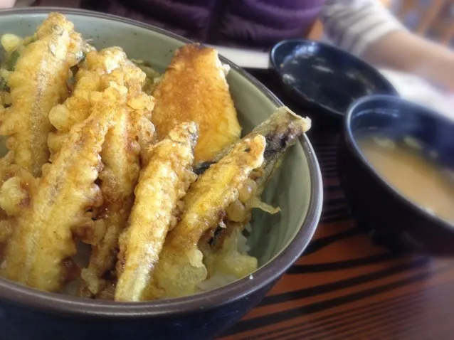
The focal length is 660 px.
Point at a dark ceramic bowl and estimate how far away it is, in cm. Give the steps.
Position in the image: (325, 76)
Edge pixels: (270, 59), (396, 94)
Size in the image = sqrt((396 - 270)^2 + (94 - 59)^2) = 131 px
True size ≈ 10.1 cm
Depth = focal length * true size / size in the image = 660 * 10.1 / 131 = 50.9 cm
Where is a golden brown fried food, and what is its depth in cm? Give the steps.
Position in the image: (116, 182)
Edge pixels: (97, 293), (137, 84)
Size in the image = sqrt((137 - 97)^2 + (293 - 84)^2) = 213 px
True size ≈ 9.3 cm
Depth = focal length * true size / size in the image = 660 * 9.3 / 213 = 28.8 cm
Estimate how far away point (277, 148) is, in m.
0.325
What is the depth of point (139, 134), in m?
0.298
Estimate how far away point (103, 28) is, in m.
0.360
